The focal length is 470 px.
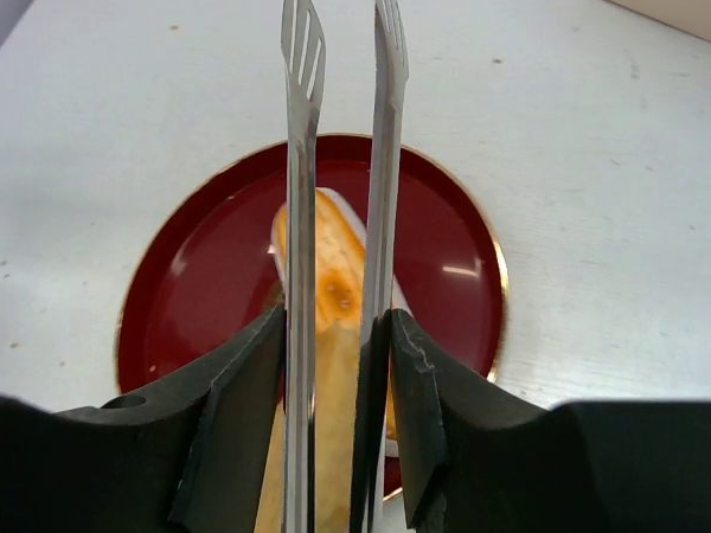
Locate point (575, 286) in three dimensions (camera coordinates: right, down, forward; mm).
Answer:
(152, 14, 320)

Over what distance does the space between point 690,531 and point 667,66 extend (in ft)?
1.487

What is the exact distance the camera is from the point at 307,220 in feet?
0.514

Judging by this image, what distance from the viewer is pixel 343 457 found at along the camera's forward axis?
0.236 m

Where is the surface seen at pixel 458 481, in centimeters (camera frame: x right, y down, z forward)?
(1.2, 2.5, 5.4)

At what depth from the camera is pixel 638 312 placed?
0.302 m

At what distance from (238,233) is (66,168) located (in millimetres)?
259

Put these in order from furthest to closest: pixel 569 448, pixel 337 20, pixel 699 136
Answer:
pixel 337 20, pixel 699 136, pixel 569 448

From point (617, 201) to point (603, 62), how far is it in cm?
14.0

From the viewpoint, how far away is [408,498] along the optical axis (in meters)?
0.099

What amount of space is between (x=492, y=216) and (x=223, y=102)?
31.3 centimetres

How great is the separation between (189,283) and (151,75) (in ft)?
0.993

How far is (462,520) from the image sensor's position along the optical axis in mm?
62

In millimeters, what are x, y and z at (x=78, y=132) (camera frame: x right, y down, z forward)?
(-324, -158, 539)

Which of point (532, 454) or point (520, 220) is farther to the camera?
point (520, 220)

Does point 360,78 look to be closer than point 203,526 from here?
No

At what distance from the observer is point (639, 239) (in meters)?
0.322

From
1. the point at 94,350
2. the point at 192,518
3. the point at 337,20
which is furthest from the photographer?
the point at 337,20

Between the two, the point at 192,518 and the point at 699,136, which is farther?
the point at 699,136

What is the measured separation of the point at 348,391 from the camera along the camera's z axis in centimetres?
24.6

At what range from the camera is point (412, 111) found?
422mm

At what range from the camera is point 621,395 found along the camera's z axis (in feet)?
0.932

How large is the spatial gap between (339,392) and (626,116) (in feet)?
1.029
